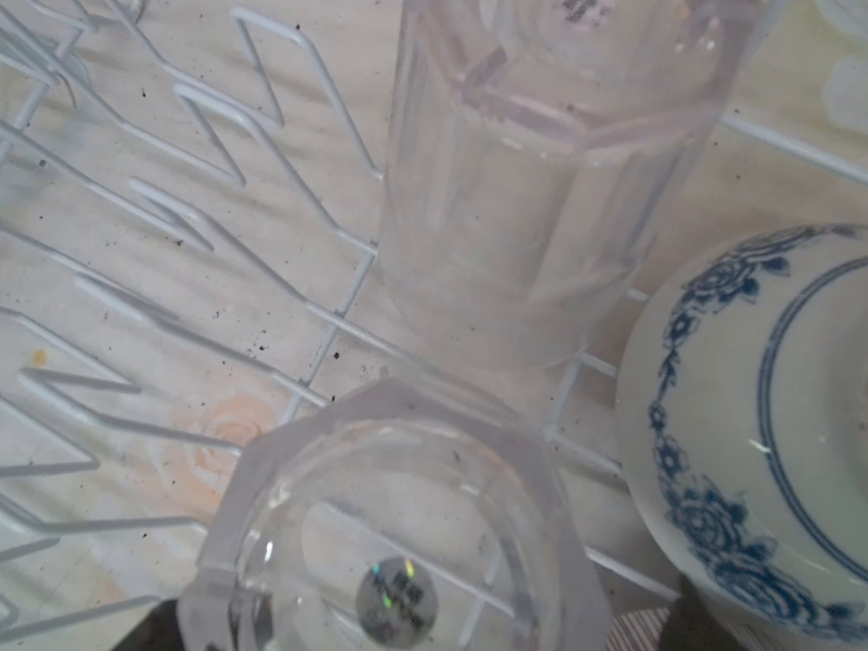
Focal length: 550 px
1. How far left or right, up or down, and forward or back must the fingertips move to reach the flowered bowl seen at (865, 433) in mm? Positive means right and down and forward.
[+97, -14, +32]
